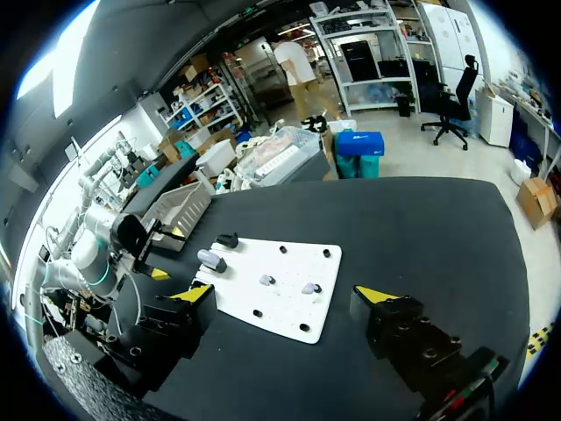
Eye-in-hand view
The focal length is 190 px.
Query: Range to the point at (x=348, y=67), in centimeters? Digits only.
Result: 187
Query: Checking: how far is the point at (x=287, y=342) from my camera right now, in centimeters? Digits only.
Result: 22
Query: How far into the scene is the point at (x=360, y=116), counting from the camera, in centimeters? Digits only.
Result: 239
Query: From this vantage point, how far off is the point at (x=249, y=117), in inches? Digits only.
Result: 127
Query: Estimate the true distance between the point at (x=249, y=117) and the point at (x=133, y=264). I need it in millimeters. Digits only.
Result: 3654
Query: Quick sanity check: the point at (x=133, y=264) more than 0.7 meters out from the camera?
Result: no
